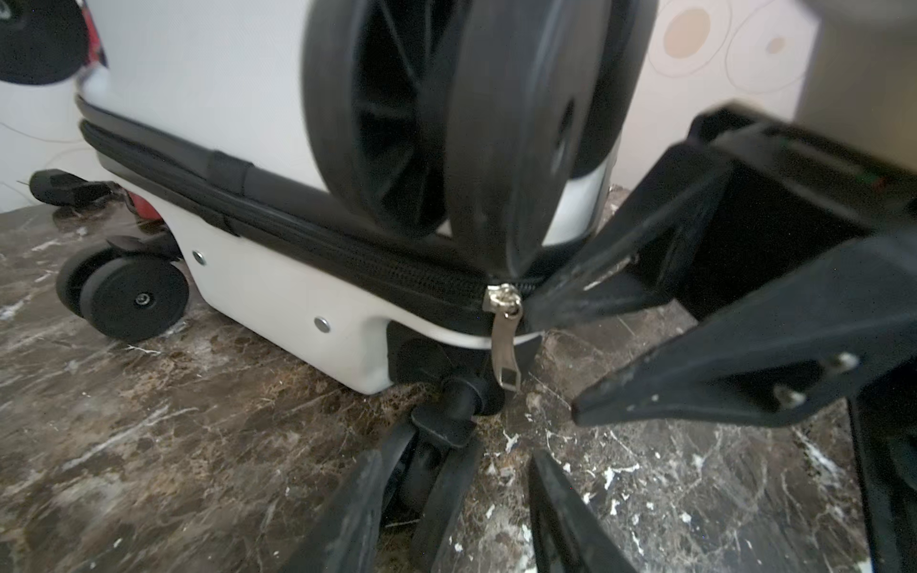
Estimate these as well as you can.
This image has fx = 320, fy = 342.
(1) What's the approach distance from the fingertips to the black spinner wheel @ (135, 293)? Measure in cm.
Solution: about 13.5 centimetres
(2) Looking at the image, does the black spinner wheel @ (135, 293) sit to the right of the end effector?
Solution: no
